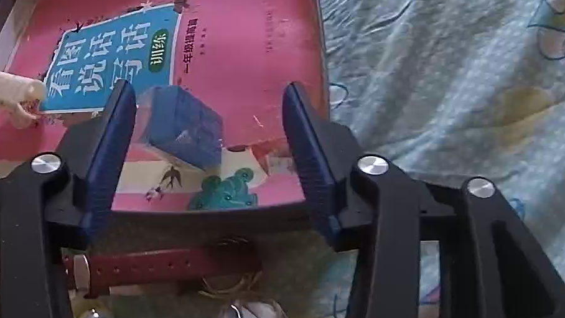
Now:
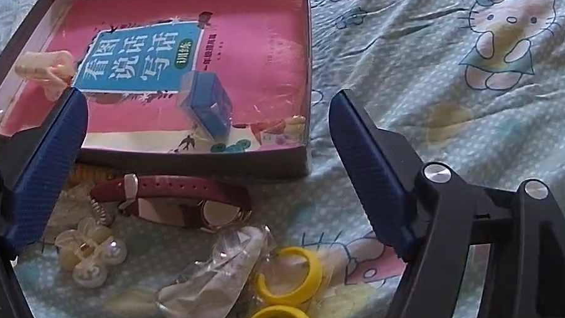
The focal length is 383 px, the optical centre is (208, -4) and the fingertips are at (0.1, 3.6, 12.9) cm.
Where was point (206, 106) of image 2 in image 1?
[170, 139]
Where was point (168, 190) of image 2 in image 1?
[132, 275]
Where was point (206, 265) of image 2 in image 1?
out of view
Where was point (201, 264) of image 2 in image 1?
out of view
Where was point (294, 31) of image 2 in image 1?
[297, 1]
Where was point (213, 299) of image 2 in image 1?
out of view
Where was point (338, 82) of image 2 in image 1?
[366, 69]
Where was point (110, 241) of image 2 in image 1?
[91, 312]
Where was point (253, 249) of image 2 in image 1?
out of view
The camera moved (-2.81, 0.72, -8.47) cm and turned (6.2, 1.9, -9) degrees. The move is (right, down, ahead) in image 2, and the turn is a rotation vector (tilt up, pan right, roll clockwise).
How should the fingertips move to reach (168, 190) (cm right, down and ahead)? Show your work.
In image 1: (132, 275)
Lens distortion: too large to triangulate
Depth by eye ≈ 18.7 cm
Right of the camera ≈ -2.1 cm
Down from the camera ≈ 10.5 cm
Offset = (right, down, depth) - fingertips = (-2.1, 10.5, 18.7) - (0.1, 3.6, 12.9) = (-2.2, 6.9, 5.8) cm
Between the fingers? no
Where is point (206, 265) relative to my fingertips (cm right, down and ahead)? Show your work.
In image 1: out of view, so can't triangulate
Depth by eye ≈ 17.1 cm
Right of the camera ≈ -0.1 cm
Down from the camera ≈ 14.7 cm
Offset = (right, down, depth) - fingertips = (-0.1, 14.7, 17.1) - (0.1, 3.6, 12.9) = (-0.2, 11.1, 4.2) cm
Between the fingers? no
